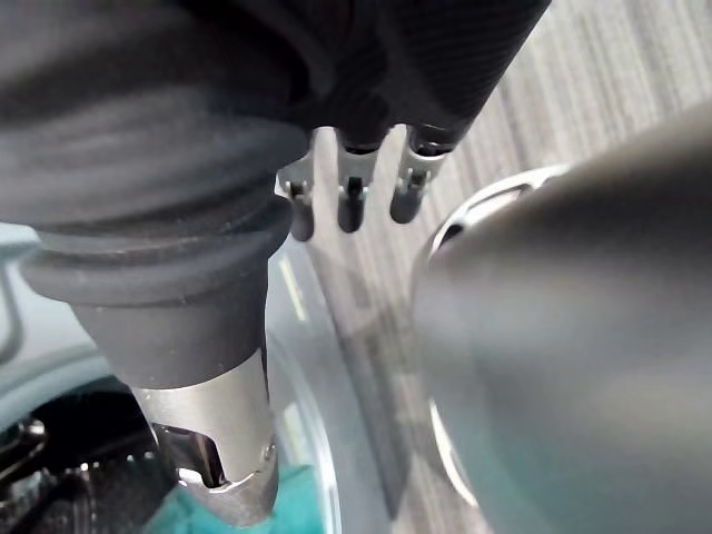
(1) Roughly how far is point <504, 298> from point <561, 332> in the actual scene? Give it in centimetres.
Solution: 1.8 cm.
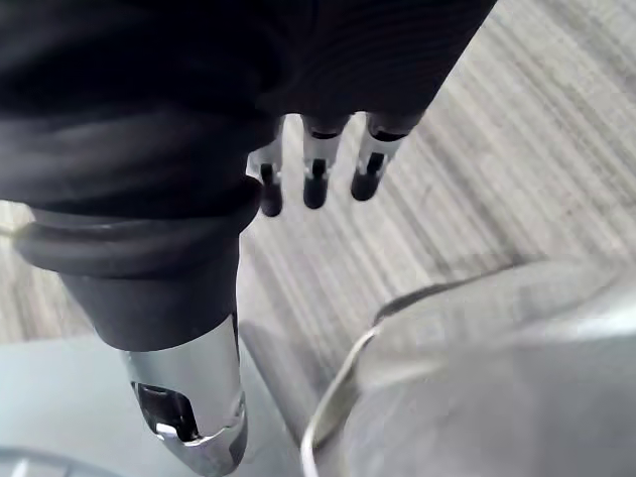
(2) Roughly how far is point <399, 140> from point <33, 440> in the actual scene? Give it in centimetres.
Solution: 28.3 cm.
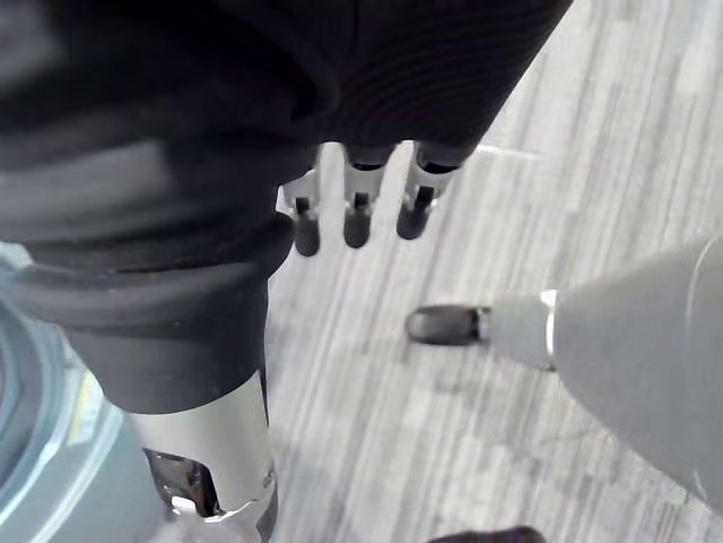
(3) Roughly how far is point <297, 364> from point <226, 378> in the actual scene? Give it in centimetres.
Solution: 61.3 cm.
